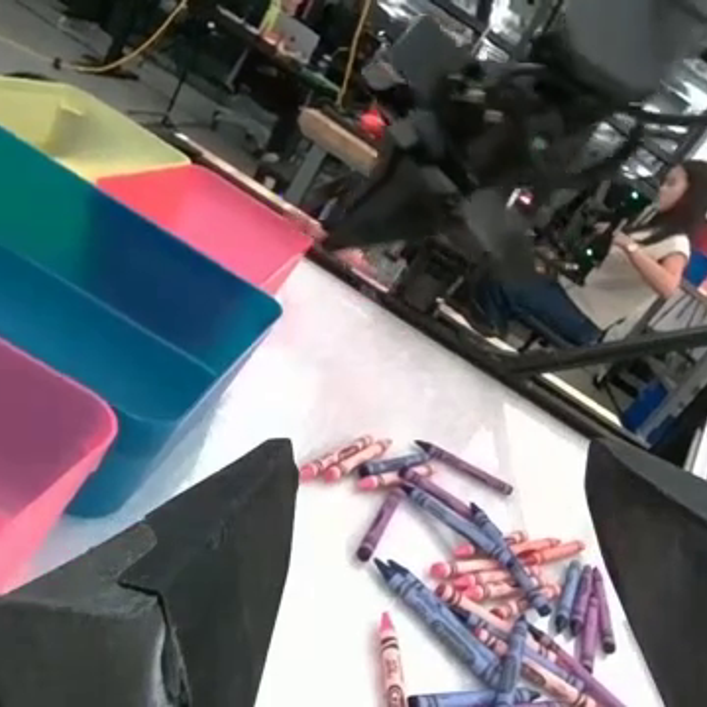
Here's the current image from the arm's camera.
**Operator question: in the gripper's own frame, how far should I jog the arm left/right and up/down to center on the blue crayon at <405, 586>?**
right: 0.003 meters, down: 0.190 meters

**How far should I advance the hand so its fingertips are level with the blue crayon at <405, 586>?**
0.202 meters

